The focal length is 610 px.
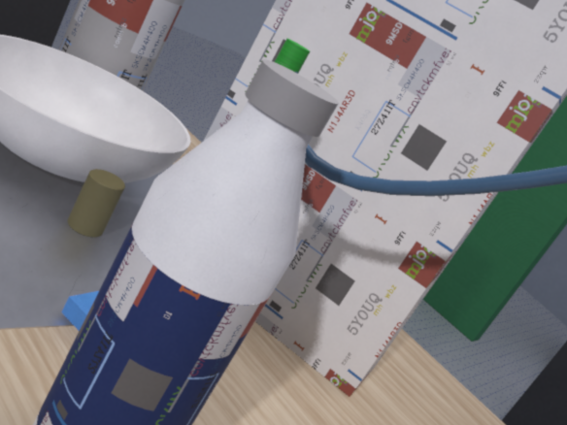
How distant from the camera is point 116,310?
8.63 inches

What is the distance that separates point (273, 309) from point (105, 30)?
0.315 m

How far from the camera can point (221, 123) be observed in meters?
0.433

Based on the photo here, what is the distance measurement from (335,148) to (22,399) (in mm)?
231

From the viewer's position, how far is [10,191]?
1.397 ft

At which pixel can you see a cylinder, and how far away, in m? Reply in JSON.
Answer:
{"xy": [96, 203], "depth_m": 0.415}

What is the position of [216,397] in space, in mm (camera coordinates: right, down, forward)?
(-38, 104, 346)

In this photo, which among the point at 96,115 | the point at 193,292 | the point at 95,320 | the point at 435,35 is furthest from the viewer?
the point at 96,115

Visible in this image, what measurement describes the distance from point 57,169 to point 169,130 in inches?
5.29

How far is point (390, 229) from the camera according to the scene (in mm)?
391

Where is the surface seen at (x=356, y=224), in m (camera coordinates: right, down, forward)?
(0.048, 0.008, 0.400)

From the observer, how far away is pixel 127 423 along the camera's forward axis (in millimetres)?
227

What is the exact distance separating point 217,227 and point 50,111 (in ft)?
1.349

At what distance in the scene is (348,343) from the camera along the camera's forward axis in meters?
0.411

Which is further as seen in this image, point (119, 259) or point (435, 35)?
point (435, 35)

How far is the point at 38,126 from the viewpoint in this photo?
0.416 metres

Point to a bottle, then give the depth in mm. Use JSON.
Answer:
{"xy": [189, 277], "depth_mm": 206}

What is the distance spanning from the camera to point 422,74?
1.222ft

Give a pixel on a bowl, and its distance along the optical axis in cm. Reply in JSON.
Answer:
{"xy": [70, 103], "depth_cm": 56.9}
